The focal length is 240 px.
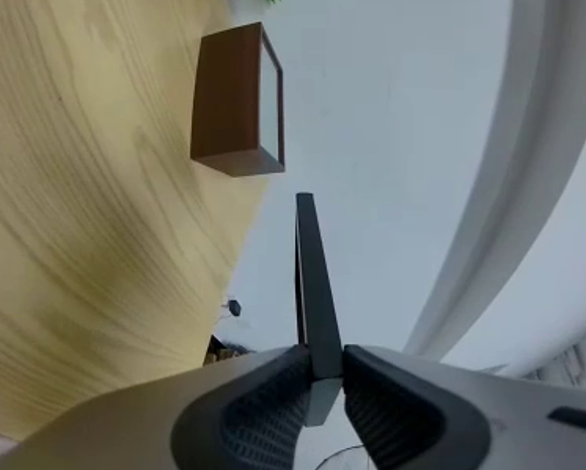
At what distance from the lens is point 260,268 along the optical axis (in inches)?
37.39

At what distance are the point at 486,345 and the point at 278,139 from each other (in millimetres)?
1503

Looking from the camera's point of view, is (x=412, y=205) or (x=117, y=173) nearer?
(x=117, y=173)

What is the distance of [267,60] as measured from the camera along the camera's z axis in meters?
0.330

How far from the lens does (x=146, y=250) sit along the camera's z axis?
235mm

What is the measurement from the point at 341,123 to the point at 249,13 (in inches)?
12.69

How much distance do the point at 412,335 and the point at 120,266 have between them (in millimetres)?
1524

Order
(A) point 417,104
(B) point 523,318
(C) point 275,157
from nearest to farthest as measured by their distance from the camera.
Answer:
(C) point 275,157 → (A) point 417,104 → (B) point 523,318

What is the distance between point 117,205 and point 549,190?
2.853ft

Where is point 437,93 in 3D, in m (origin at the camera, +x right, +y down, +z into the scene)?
(0.327, -0.333, 0.437)

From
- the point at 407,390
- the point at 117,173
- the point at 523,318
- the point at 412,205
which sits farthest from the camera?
the point at 523,318

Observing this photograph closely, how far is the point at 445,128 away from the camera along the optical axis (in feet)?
1.601

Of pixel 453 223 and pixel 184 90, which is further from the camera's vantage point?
pixel 453 223

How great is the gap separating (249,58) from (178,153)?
0.162 meters

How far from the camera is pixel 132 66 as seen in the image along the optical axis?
0.199 meters

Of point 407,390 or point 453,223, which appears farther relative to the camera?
point 453,223

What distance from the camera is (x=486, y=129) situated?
0.464m

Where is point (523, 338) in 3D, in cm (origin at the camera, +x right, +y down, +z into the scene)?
(139.6, 66.6, 99.1)

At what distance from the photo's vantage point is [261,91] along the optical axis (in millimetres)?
297

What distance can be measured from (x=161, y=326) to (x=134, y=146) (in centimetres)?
19.1

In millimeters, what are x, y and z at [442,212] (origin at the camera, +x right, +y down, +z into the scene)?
(474, -70, 664)

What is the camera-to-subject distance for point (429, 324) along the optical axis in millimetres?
1175

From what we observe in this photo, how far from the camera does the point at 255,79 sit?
0.285 metres
